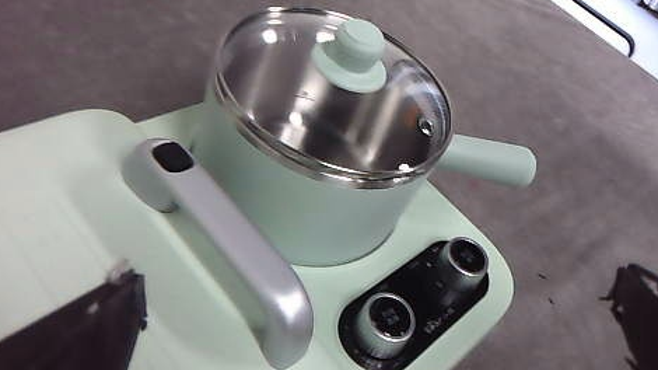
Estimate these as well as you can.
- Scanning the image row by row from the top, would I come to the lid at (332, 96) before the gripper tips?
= yes
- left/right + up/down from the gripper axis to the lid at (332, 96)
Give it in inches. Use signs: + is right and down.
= -1.2, 1.5
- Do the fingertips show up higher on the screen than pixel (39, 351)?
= yes
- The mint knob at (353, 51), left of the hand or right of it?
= left
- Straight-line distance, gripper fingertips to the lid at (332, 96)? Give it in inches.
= 10.2
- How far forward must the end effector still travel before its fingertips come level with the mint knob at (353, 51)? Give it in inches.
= 10.5
